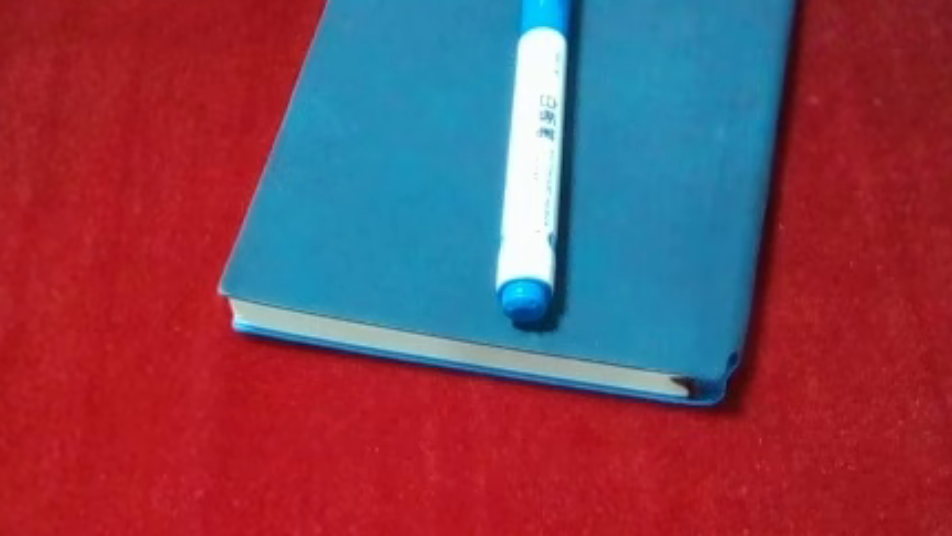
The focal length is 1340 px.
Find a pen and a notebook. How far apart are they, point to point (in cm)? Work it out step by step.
Pen: pixel (543, 49), depth ≈ 42.9 cm
Notebook: pixel (370, 233), depth ≈ 41.6 cm
Difference across the image ≈ 8.1 cm
Depth difference = 42.9 - 41.6 = 1.3 cm
Distance = √(difference across the image² + depth difference²) = √(8.1² + 1.3²) = 8.2 cm
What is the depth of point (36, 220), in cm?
45.5
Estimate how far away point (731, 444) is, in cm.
38.6
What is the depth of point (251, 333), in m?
0.421
